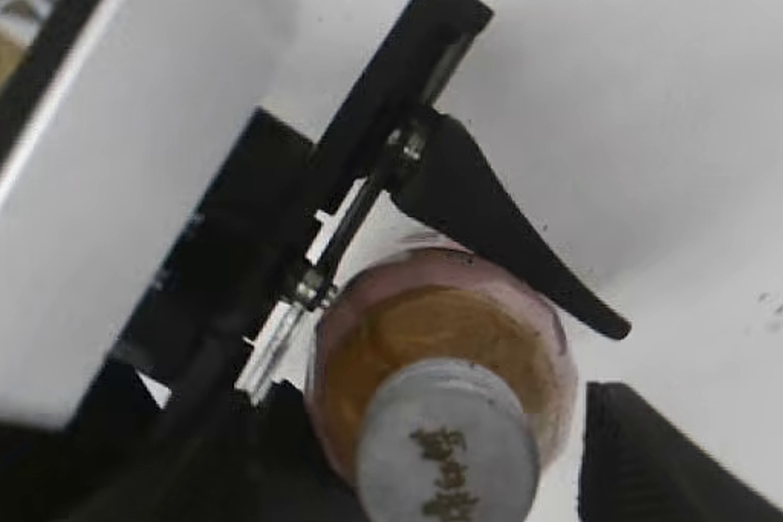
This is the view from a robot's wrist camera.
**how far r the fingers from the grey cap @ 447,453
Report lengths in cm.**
0.5

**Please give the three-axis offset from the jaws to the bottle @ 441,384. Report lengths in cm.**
0.3 to the right, 0.9 up, 0.3 forward

